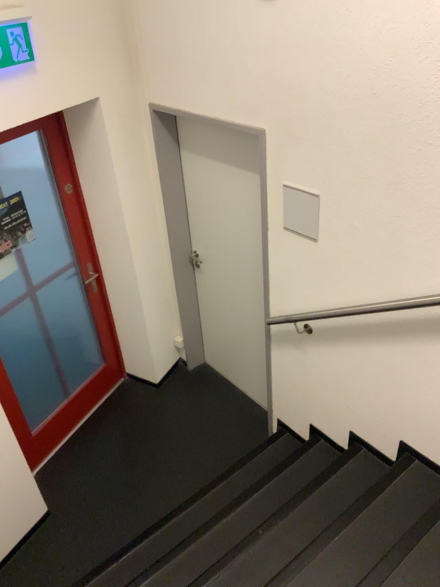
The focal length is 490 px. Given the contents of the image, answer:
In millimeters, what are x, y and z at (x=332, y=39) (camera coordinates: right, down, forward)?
(405, -886, 1750)

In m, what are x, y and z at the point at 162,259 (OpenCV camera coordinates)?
(-0.40, -0.20, 3.46)

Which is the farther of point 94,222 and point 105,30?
point 94,222

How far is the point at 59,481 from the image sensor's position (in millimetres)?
3092

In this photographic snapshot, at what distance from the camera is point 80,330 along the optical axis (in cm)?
357

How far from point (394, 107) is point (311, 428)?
73.9 inches

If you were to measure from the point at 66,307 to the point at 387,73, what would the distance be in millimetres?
2670

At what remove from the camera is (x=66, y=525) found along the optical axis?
112 inches

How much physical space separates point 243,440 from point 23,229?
75.1 inches

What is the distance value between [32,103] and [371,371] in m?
1.98

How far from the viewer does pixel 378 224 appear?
6.26 feet

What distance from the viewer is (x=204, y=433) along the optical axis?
333cm

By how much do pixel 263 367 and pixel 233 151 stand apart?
4.67 feet

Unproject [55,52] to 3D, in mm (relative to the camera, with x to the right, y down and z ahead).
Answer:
(-763, -1090, 2281)

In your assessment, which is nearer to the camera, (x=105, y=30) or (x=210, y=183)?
(x=105, y=30)

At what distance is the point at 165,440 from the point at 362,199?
2162mm

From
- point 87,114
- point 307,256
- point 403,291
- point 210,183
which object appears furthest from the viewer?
point 210,183

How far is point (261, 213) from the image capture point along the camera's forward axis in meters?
2.60

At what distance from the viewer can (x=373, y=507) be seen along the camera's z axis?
208 cm

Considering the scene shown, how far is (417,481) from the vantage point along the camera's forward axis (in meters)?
2.14

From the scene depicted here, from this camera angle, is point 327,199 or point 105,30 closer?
point 327,199

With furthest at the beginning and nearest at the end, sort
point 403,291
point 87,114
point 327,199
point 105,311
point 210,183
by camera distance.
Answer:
point 105,311, point 210,183, point 87,114, point 327,199, point 403,291

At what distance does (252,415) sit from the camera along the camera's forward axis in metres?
3.43
